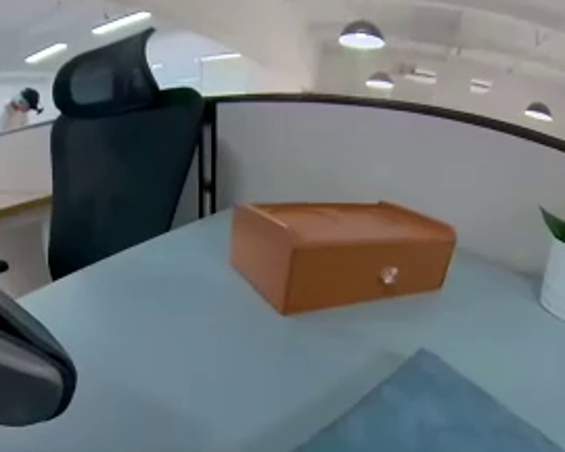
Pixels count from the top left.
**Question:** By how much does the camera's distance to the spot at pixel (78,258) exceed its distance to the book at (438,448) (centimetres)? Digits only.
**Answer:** 55.0

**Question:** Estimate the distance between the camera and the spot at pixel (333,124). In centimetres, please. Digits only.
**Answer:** 64.6

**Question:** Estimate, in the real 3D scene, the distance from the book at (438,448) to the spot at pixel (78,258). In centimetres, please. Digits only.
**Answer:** 82.4

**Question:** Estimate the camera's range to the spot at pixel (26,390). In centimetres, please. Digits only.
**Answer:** 6.6

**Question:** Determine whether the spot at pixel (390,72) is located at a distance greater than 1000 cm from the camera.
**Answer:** No.

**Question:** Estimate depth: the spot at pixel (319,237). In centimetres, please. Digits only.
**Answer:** 29.4

